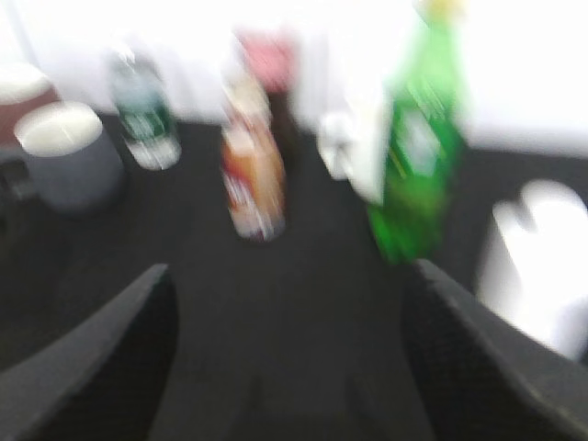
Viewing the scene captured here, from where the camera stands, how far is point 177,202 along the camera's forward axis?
47.7 cm

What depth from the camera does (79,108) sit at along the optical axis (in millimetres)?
478

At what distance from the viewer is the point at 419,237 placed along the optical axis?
0.381 meters

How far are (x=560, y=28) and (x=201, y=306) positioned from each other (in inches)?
17.99

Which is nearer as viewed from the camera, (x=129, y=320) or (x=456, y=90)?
(x=129, y=320)

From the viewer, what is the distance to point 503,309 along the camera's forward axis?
318 mm

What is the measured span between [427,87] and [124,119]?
1.134 ft

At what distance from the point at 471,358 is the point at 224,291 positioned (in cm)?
32.5

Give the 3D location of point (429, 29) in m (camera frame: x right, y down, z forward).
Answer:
(0.087, -0.113, 0.295)

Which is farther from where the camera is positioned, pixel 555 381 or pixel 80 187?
pixel 80 187

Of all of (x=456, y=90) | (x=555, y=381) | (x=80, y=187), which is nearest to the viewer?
(x=555, y=381)

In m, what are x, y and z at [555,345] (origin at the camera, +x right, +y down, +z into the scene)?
(0.170, 0.093, 0.299)

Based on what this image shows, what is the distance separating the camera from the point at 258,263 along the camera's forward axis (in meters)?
0.410

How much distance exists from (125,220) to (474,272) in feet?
1.111

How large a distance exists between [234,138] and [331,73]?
0.707ft

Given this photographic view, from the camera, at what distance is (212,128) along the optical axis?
57.4 cm

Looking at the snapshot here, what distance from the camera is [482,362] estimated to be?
7.8 centimetres

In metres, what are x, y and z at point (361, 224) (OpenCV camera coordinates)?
(0.063, 0.020, 0.434)

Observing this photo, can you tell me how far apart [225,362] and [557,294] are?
231 millimetres

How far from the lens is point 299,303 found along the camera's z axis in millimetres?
375

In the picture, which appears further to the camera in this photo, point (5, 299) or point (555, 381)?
point (5, 299)

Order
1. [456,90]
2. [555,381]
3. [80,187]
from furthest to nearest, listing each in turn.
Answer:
[80,187]
[456,90]
[555,381]

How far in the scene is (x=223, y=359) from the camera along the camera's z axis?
34.5cm
